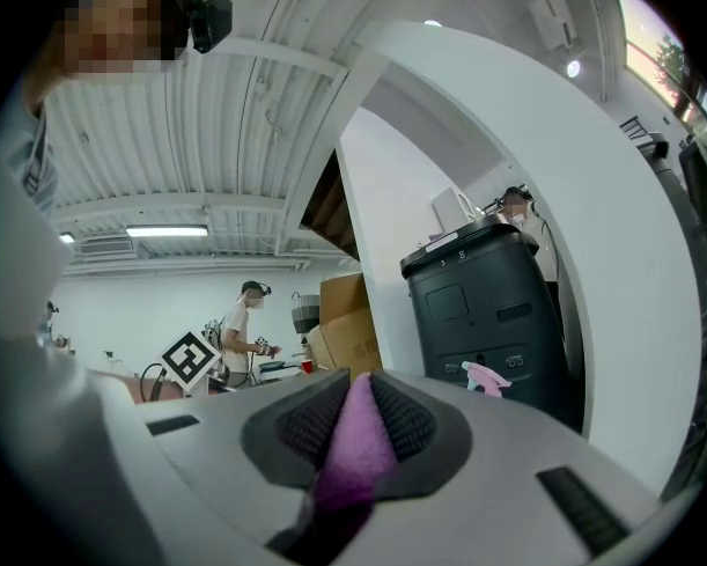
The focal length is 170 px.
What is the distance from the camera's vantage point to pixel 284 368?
53.34 inches

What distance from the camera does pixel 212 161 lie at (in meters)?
1.383

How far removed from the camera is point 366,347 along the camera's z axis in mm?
1029

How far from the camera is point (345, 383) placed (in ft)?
0.341

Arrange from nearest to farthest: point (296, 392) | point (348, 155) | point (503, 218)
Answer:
point (296, 392) < point (503, 218) < point (348, 155)

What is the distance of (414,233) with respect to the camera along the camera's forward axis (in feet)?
4.360

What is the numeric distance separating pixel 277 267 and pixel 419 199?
10.081 ft

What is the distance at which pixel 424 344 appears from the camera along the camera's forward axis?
703mm

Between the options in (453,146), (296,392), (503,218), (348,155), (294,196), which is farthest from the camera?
(453,146)

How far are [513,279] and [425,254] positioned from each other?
1.055 feet

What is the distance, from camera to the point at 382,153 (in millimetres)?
1629

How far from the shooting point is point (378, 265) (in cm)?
100.6

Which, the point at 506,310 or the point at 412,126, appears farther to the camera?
the point at 412,126

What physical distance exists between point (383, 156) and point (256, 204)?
5.602 feet

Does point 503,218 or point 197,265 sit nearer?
point 503,218

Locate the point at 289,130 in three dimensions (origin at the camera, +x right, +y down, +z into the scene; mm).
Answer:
(-648, -1531, 1363)

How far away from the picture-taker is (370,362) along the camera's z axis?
1.002m

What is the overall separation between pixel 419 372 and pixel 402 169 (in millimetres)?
1974

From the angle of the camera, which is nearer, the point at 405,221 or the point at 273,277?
the point at 405,221

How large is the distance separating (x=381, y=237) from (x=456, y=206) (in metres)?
1.051

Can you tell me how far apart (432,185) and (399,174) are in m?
0.709

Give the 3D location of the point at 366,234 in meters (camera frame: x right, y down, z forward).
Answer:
(0.077, -0.298, 1.040)

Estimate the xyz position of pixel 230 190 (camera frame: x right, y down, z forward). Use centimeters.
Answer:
(-160.2, -120.0, 184.8)
